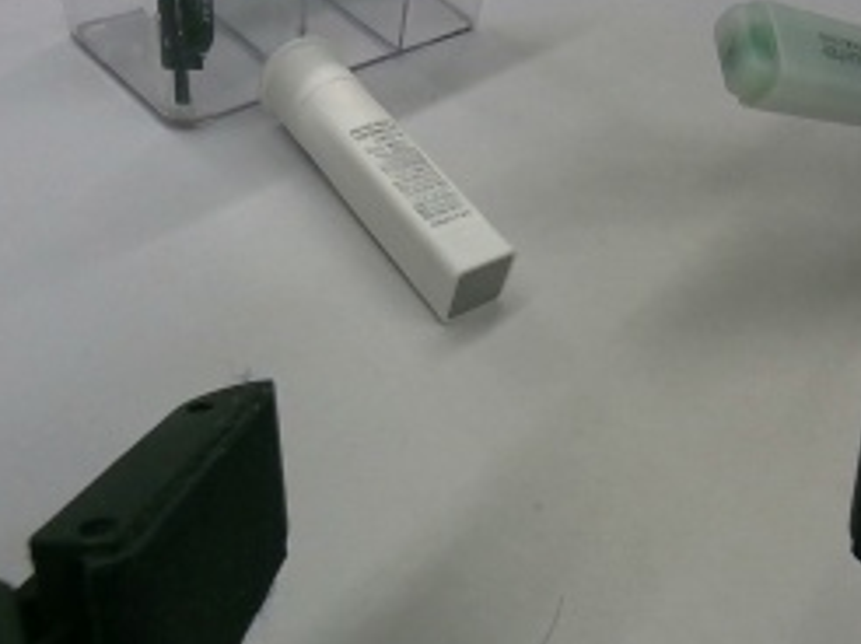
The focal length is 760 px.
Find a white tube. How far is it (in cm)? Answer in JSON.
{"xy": [453, 253], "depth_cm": 18.0}
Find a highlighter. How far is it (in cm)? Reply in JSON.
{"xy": [817, 68], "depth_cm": 17.7}
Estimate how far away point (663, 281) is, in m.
0.22
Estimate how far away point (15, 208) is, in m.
0.18
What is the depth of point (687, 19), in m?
0.33
